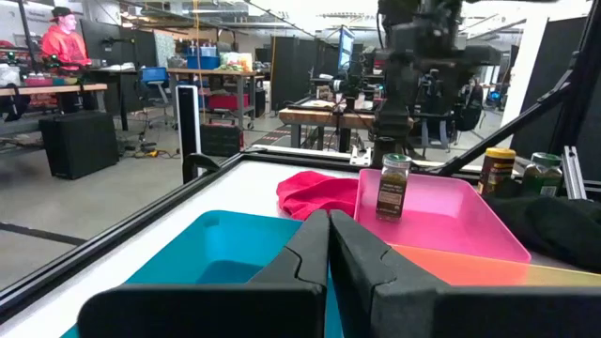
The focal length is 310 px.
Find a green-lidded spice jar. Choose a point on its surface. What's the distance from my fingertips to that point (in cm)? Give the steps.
Where the fingertips would meet: at (330, 224), depth ≈ 11.0 cm
Green-lidded spice jar: at (392, 186), depth ≈ 49.4 cm
Ahead = object depth - fingertip depth = 49.4 - 11.0 = 38.4 cm
Right of the fingertips ≈ 13.7 cm
Down from the fingertips ≈ 0.5 cm
Total distance = sqrt(ahead^2 + right^2 + down^2) = sqrt(38.4^2 + 13.7^2 + 0.5^2) = 40.8 cm
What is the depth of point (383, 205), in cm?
50.8
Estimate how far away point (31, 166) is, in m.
3.16
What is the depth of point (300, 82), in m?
3.58
